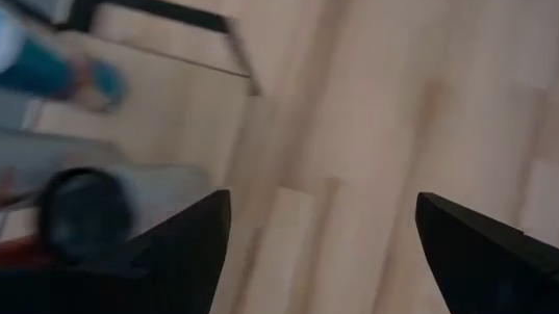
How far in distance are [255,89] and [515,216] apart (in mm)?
327

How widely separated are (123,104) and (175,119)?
0.053 meters

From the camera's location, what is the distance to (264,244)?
1.233 feet

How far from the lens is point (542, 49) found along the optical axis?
0.365 metres

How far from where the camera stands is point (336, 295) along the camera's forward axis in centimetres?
37.0

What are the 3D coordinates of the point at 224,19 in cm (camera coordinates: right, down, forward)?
(-3.2, -8.2, 20.1)

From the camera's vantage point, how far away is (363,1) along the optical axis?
14.90 inches

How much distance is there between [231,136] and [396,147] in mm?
182

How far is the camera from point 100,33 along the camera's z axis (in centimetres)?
39.2

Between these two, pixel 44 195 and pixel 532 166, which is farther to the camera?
pixel 532 166

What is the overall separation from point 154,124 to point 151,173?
0.465ft

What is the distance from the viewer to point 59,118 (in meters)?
0.343

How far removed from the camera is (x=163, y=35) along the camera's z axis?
38.8cm

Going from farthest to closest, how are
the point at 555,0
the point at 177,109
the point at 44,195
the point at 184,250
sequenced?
the point at 555,0 → the point at 177,109 → the point at 44,195 → the point at 184,250

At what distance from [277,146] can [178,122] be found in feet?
0.352

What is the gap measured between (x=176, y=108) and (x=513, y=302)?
1.052ft

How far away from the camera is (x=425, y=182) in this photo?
368 millimetres

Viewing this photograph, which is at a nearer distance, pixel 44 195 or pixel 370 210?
pixel 44 195

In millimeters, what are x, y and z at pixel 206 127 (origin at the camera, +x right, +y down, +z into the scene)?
(-71, -29, 337)

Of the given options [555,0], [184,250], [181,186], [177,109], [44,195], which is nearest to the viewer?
[184,250]

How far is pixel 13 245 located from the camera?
25.3 cm

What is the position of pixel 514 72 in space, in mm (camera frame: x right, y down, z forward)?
(271, -98, 366)

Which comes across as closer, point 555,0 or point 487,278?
point 487,278
